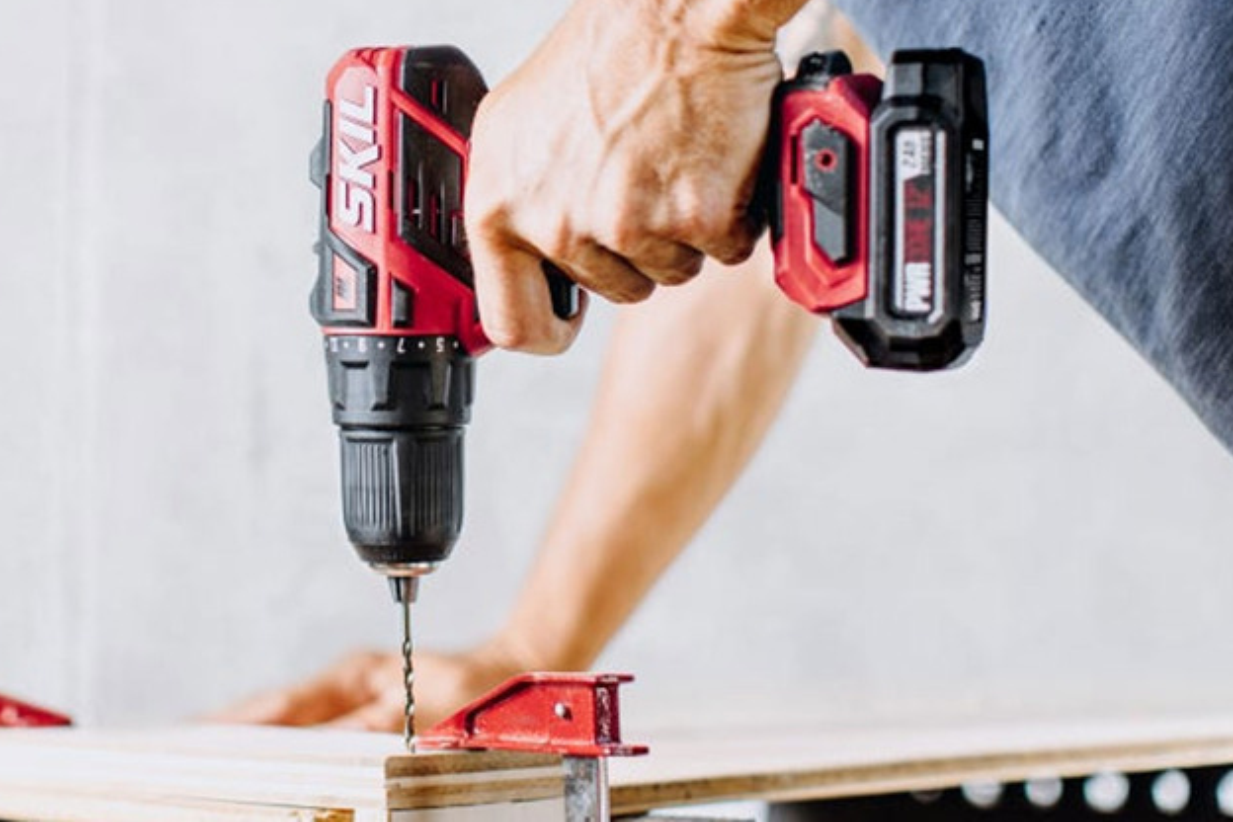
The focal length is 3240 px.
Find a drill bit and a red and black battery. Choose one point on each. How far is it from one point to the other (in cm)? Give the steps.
Drill bit: pixel (408, 649), depth: about 109.9 cm
Red and black battery: pixel (882, 204), depth: about 100.2 cm
Difference across the image: about 21.0 cm
Depth difference = 109.9 - 100.2 = 9.7 cm
Straight-line distance = sqrt(difference across the image^2 + depth difference^2) = sqrt(21.0^2 + 9.7^2) = 23.1 cm
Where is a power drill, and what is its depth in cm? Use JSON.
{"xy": [417, 303], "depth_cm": 108.8}
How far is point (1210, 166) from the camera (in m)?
1.12
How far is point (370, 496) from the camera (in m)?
1.09
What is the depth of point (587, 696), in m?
0.97
